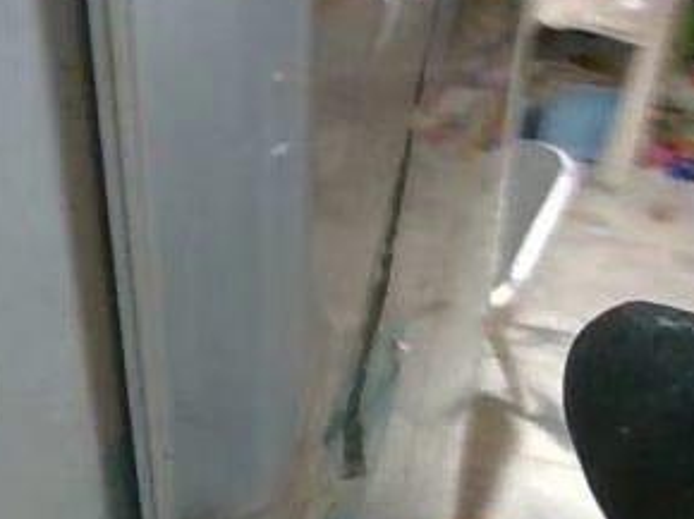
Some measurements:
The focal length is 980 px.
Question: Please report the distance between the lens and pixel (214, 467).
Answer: approx. 20.6 cm

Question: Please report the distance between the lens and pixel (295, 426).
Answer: approx. 20.8 cm

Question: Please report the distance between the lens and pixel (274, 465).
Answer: approx. 20.7 cm

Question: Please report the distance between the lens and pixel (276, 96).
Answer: approx. 16.6 cm

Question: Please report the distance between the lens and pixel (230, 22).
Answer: approx. 15.6 cm

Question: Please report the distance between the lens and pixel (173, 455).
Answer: approx. 20.5 cm

